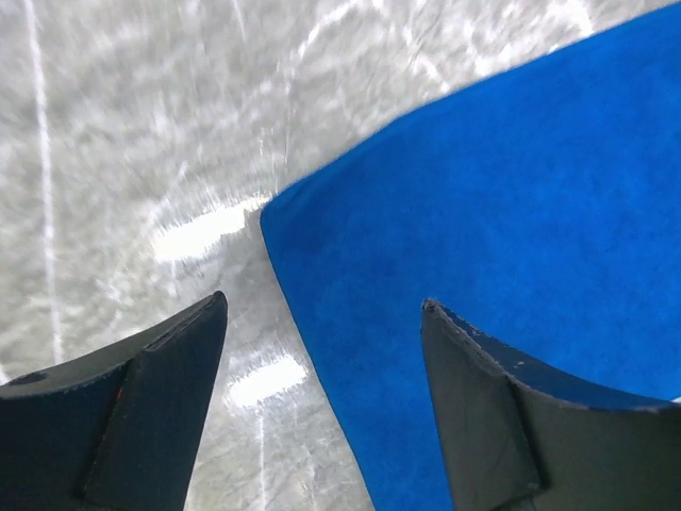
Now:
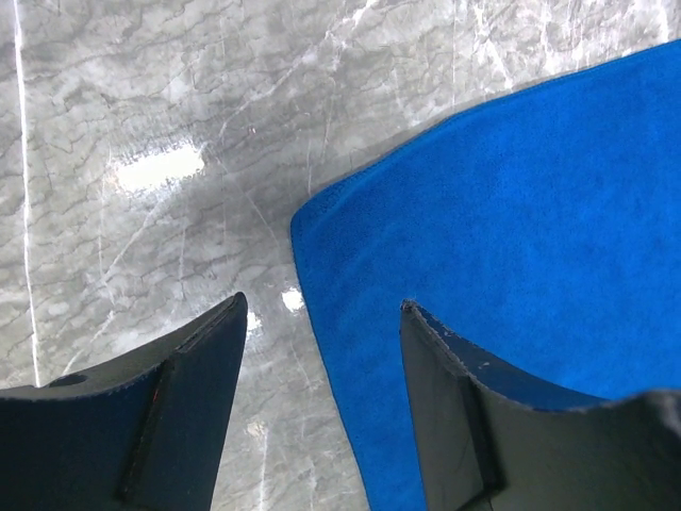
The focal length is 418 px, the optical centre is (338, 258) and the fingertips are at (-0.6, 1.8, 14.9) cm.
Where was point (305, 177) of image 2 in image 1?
[272, 183]
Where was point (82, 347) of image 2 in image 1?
[94, 344]
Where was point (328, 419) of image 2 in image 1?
[318, 407]
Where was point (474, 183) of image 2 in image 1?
[425, 176]
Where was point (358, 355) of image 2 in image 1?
[338, 341]
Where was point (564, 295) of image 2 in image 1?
[537, 274]
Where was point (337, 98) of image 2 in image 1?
[293, 116]
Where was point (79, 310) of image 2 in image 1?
[92, 311]
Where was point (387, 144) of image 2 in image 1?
[341, 148]
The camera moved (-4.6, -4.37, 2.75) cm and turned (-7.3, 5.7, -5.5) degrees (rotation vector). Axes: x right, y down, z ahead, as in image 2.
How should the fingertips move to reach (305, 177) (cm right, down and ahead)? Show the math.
In image 1: (272, 183)
Lens distortion: small
Without the rotation = (272, 183) rotated by (7.3, -5.7, 5.5) degrees = (236, 116)
Shift in x = 236 − 305 = -69 px
Pixels from centre = 236 − 338 = -102 px
Depth = (focal length × move right − pixels from centre × move ahead) ÷ shift = (418 × (-4.6) − (-102) × 2.75) ÷ (-69) = (-1922.8 − (-280.5)) ÷ (-69) = -1642.3 ÷ (-69) = 23.8 cm
Right of the camera = (x − centre x) × depth ÷ focal length = (305 − 338) × 23.8 ÷ 418 = -1.9 cm
Down from the camera = (y − centre y) × depth ÷ focal length = (177 − 258) × 23.8 ÷ 418 = -4.6 cm
From the fingertips = (right, down, depth) − fingertips = (-1.9, -4.6, 23.8) − (-0.6, 1.8, 14.9) = (-1.3, -6.4, 8.9) cm
Between the fingers? no
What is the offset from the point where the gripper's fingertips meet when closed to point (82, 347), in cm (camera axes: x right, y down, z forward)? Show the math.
In image 1: (94, 344)
Lens distortion: small
Without the rotation = (94, 344) rotated by (7.3, -5.7, 5.5) degrees = (34, 267)
Shift in y = 267 − 347 = -80 px
Pixels from centre = 267 − 258 = 9 px
Depth = (focal length × move down − pixels from centre × move ahead) ÷ shift = (418 × (-4.37) − 9 × 2.75) ÷ (-80) = (-1826.66 − 24.75) ÷ (-80) = -1851.41 ÷ (-80) = 23.1 cm
Right of the camera ≈ -14.4 cm
Down from the camera ≈ 5.0 cm
From the fingertips = (right, down, depth) − fingertips = (-14.4, 5.0, 23.1) − (-0.6, 1.8, 14.9) = (-13.8, 3.2, 8.2) cm
Between the fingers? no
